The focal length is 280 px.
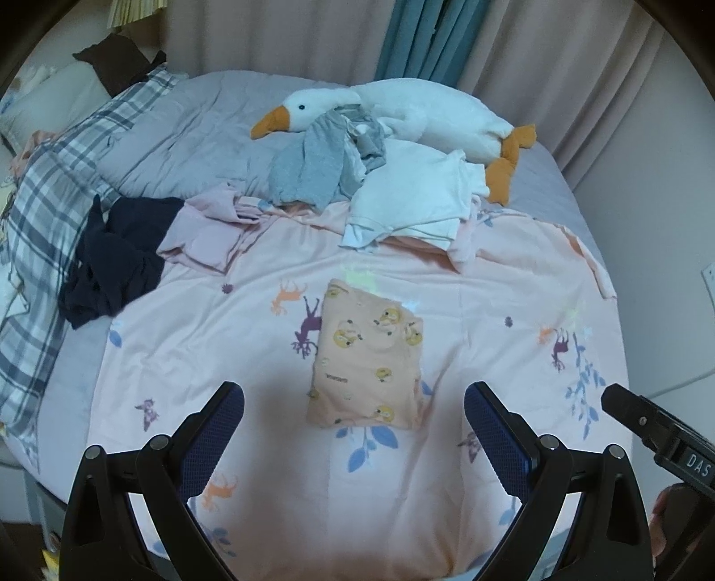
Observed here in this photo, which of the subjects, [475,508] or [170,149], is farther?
[170,149]

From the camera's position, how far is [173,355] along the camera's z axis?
0.433m

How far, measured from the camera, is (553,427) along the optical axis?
0.485m

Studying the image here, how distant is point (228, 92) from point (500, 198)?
1089mm

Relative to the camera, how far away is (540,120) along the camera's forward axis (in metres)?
0.936

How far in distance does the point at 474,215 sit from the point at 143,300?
739mm

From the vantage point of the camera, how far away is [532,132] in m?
0.864

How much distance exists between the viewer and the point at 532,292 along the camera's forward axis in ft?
2.098

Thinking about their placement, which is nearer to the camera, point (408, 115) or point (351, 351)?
point (351, 351)

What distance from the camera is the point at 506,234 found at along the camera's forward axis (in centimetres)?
64.7

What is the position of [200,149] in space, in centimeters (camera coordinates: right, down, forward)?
(-45.2, -45.5, 61.5)

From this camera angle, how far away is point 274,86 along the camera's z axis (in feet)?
2.766

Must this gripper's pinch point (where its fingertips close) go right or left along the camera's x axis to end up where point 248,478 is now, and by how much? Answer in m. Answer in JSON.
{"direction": "left", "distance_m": 0.178}

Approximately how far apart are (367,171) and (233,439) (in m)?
0.616

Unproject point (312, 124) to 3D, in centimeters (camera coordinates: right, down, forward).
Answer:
(-11.1, -45.6, 58.1)

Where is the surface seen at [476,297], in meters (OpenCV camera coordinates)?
(0.280, -0.020, 0.602)

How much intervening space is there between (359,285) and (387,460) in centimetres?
34.3

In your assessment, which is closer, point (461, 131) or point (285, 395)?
point (285, 395)

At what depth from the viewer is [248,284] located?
1.721 ft

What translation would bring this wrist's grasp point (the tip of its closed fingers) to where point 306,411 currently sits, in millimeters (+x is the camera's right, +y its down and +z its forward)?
(-84, 144, 309)

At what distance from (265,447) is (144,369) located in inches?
11.07

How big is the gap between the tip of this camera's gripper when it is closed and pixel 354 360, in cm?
33.6

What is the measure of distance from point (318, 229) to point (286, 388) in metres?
0.359

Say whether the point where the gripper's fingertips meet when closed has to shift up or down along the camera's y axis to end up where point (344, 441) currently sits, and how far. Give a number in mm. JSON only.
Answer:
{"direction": "down", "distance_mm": 193}

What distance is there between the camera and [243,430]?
406mm
